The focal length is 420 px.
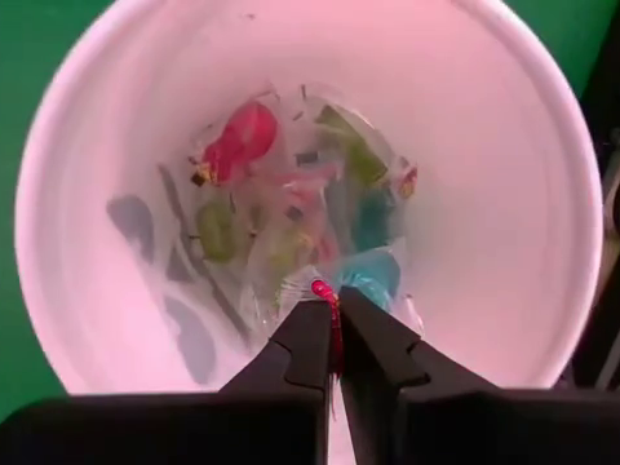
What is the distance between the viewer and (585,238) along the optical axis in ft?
0.381

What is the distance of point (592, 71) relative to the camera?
0.214 metres

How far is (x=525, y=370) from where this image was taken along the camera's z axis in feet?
0.411

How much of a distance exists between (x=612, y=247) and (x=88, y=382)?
24.8 cm

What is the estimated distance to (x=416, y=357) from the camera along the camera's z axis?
6.9cm

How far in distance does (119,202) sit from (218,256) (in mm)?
60

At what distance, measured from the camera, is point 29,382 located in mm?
228

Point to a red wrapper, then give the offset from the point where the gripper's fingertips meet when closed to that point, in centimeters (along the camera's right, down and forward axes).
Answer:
[327, 300], offset (-0.4, -0.3, -1.4)

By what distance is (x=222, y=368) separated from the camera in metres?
0.170

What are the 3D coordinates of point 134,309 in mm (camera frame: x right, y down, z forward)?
(-63, 28, 149)

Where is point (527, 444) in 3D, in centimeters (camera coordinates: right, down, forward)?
(1.9, 1.8, 3.6)

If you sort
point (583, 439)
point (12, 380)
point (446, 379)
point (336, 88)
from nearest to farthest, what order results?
1. point (583, 439)
2. point (446, 379)
3. point (336, 88)
4. point (12, 380)

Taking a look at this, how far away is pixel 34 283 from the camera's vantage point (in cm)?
10.6

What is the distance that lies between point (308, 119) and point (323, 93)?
0.043 ft

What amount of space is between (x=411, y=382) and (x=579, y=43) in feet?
0.737

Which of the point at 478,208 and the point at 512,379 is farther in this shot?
the point at 478,208

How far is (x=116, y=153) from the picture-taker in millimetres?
135

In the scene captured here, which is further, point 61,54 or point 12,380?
point 12,380
